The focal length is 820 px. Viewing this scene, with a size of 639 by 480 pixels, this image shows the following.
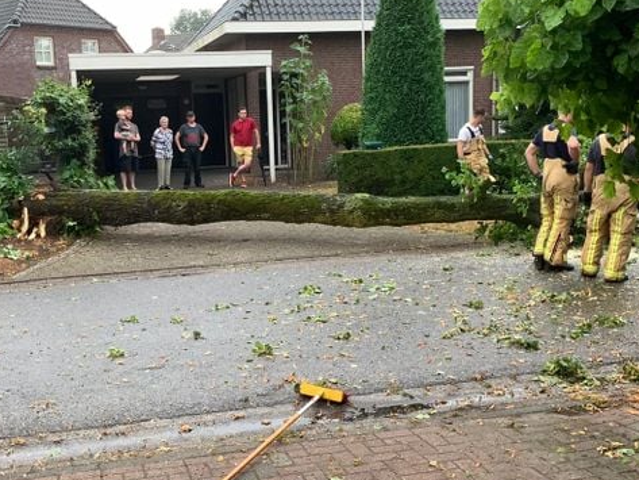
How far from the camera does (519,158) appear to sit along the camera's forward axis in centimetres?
1200

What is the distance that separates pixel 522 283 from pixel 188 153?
33.1 feet

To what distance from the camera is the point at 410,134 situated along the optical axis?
15.9 metres

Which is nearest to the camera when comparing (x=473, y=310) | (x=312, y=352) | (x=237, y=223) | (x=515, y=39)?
(x=515, y=39)

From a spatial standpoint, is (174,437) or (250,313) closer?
(174,437)

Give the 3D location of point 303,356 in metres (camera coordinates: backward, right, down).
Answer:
(-6.00, -0.12, 0.85)

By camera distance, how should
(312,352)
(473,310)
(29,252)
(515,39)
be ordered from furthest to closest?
(29,252), (473,310), (312,352), (515,39)

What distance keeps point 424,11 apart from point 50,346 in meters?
11.6

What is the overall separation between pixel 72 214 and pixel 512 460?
8766 mm

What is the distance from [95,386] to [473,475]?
271 cm

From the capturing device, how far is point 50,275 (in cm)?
952

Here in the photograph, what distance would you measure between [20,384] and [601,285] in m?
5.44

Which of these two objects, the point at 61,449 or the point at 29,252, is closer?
the point at 61,449

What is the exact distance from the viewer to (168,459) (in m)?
4.18

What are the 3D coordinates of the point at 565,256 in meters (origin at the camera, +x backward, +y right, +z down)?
(-8.77, 2.56, 0.17)

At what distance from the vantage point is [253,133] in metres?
17.1

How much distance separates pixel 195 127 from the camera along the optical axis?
16936mm

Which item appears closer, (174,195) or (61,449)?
(61,449)

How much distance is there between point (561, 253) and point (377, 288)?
78.4 inches

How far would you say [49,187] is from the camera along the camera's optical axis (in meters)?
12.0

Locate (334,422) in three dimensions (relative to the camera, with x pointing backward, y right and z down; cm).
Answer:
(-473, 8, 105)

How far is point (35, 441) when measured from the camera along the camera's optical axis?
451 cm

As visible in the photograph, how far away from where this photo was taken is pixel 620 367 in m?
5.68
